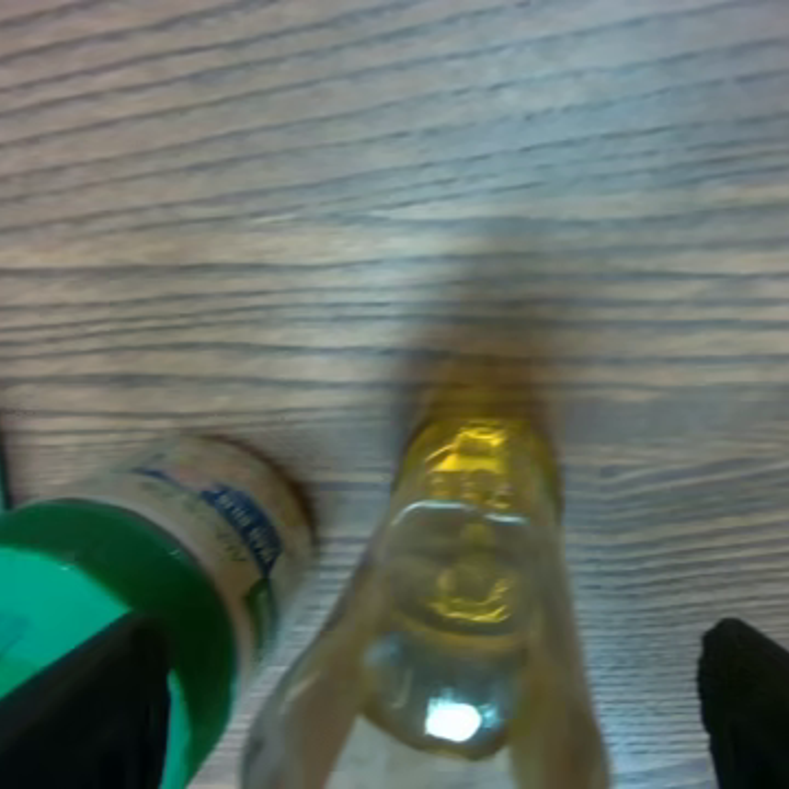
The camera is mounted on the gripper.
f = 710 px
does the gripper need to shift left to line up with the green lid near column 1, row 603 Yes
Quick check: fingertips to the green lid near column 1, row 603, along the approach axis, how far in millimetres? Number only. 24
